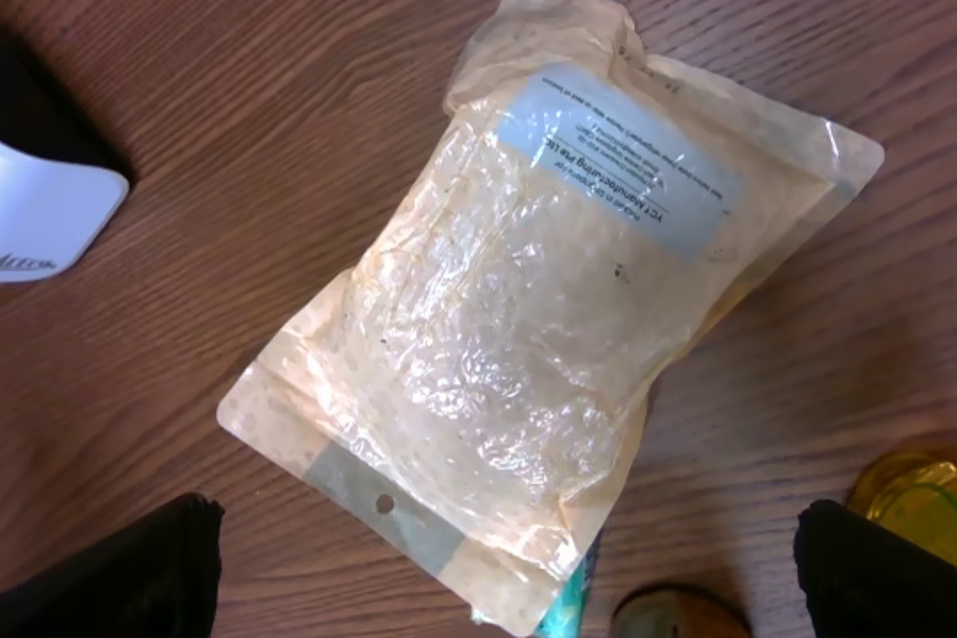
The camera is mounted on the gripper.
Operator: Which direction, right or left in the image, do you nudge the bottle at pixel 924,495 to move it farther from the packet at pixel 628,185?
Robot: right
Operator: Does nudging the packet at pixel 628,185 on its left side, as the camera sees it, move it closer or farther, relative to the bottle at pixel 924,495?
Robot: closer
